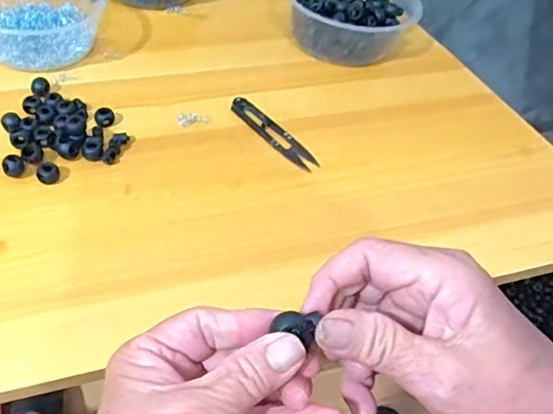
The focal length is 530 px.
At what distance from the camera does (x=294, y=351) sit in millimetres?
212

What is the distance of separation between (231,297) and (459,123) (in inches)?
11.20

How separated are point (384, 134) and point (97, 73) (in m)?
0.274

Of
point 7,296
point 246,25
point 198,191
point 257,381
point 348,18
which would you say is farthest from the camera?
point 246,25

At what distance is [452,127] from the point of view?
0.512 meters

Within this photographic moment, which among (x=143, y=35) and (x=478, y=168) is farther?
(x=143, y=35)

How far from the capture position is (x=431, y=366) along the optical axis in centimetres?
20.6

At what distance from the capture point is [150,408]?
0.194 meters

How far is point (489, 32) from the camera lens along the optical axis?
103.6 cm

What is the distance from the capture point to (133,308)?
13.43 inches

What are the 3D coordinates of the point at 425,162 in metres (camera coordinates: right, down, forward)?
(0.124, -0.038, 0.484)

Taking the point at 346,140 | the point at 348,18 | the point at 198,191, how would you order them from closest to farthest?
1. the point at 198,191
2. the point at 346,140
3. the point at 348,18

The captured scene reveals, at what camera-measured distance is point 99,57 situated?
516 millimetres

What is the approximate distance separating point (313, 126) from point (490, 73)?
0.743 m

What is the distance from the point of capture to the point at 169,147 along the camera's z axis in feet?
1.459

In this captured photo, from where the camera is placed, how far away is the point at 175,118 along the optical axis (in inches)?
18.45

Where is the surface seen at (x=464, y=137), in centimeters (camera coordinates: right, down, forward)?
(16.4, -6.2, 51.0)

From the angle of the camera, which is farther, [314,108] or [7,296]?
[314,108]

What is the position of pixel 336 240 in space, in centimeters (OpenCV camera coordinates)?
(4.4, 2.6, 42.0)

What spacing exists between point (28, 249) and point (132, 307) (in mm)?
87

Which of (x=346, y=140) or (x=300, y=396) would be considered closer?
(x=300, y=396)

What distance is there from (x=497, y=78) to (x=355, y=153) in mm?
764

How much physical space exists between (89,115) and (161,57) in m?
0.126
